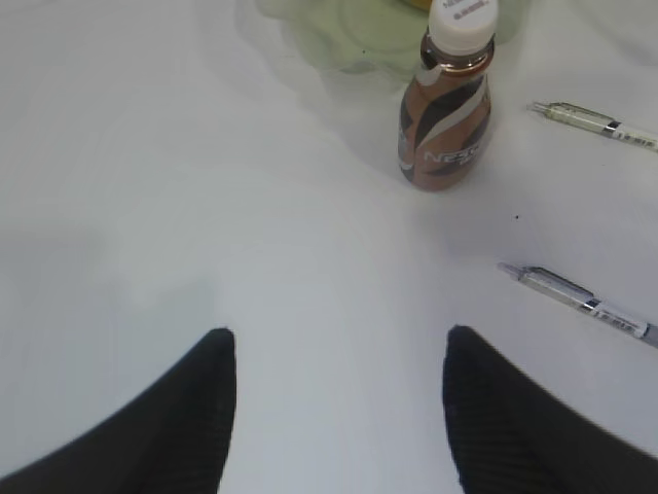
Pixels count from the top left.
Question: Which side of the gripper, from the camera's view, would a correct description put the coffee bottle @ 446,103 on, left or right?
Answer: right

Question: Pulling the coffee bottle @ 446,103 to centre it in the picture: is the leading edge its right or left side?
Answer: left

